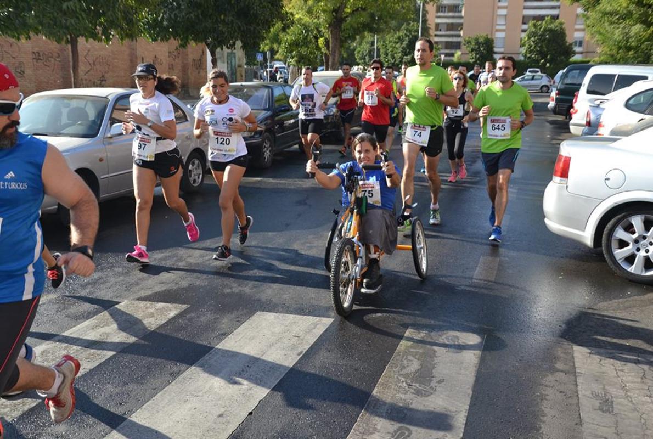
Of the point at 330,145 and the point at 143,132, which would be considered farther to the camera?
the point at 330,145

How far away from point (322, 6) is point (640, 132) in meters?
26.2

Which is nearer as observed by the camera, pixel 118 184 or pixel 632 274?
pixel 632 274

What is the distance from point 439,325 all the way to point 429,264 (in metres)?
1.65

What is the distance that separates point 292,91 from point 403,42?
200ft

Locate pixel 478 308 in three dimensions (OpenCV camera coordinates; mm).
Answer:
(1263, 738, 5387)

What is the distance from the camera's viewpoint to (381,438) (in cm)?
342

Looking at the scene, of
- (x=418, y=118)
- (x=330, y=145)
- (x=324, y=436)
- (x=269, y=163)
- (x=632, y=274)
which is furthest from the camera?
(x=330, y=145)

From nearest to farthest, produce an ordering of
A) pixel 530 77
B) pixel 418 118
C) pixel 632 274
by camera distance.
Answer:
pixel 632 274
pixel 418 118
pixel 530 77

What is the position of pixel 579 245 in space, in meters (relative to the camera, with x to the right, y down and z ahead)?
(2.90, 0.29, 7.40)

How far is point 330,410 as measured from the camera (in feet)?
12.2

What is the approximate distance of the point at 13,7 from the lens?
1097cm

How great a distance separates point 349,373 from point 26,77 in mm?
23874

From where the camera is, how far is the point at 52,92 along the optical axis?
882cm

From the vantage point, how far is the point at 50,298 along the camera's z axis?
559 centimetres

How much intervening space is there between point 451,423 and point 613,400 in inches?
41.9

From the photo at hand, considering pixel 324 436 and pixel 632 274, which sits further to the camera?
pixel 632 274

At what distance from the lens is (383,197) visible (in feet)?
18.6

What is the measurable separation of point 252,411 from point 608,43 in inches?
1049

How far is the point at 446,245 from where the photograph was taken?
24.1 ft

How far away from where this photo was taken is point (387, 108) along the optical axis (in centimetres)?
1109

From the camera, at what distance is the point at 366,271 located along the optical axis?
5.54 meters

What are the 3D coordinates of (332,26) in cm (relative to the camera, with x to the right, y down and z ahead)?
(32, -986, 3300)
